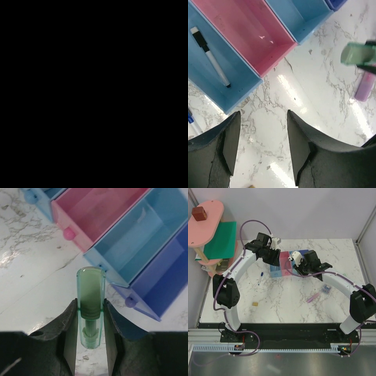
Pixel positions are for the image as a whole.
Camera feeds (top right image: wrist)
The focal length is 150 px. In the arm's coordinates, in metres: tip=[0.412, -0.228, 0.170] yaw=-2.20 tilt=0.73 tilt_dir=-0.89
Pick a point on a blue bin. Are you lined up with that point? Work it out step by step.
Blue bin: pixel (228, 59)
Going straight down, the gripper lands at: (246, 90)
Offset right in the picture ≈ -0.032 m
Offset up in the picture ≈ 0.058 m
Picture right, in the arm's axes = (cos(yaw), sin(yaw)) = (cos(-2.20), sin(-2.20)) = (-0.589, -0.808)
Picture up, in the arm's axes = (-sin(yaw), cos(yaw)) = (0.808, -0.589)
Move = offset right × picture right + offset up × picture up = -0.032 × (-0.589, -0.808) + 0.058 × (0.808, -0.589) = (0.066, -0.008) m
Goal = tip + move = (0.412, -0.228) + (0.066, -0.008) = (0.478, -0.236) m
Distance to move = √(0.066² + (-0.008)²) = 0.066 m
Lined up (within 0.02 m)? 0.066 ≥ 0.02, so no
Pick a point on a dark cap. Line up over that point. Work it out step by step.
Dark cap: pixel (199, 39)
Going straight down, the gripper lands at: (246, 90)
Offset right in the picture ≈ -0.075 m
Offset up in the picture ≈ 0.090 m
Picture right, in the arm's axes = (cos(yaw), sin(yaw)) = (cos(-2.20), sin(-2.20)) = (-0.589, -0.808)
Picture up, in the arm's axes = (-sin(yaw), cos(yaw)) = (0.808, -0.589)
Move = offset right × picture right + offset up × picture up = -0.075 × (-0.589, -0.808) + 0.090 × (0.808, -0.589) = (0.117, 0.008) m
Goal = tip + move = (0.412, -0.228) + (0.117, 0.008) = (0.529, -0.220) m
Distance to move = √(0.117² + 0.008²) = 0.117 m
Lined up to begin with (within 0.02 m)? 0.117 ≥ 0.02, so no
